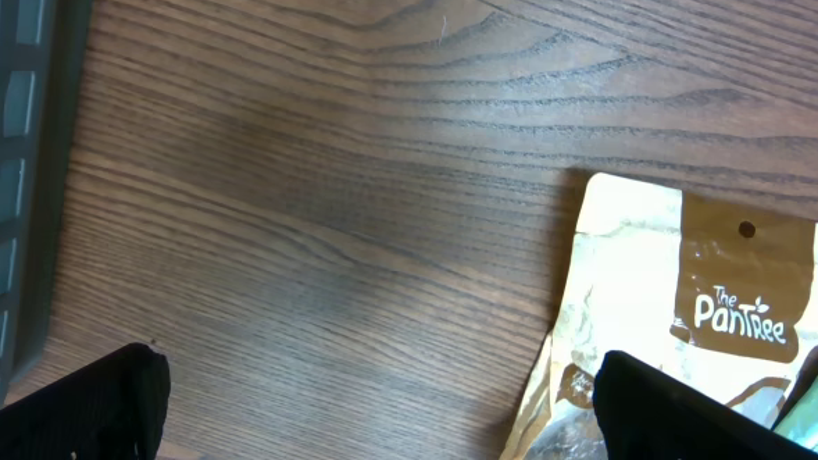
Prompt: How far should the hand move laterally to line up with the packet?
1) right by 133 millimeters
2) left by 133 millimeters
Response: 1)

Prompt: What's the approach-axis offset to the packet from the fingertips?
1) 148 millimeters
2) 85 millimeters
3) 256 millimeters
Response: 2)

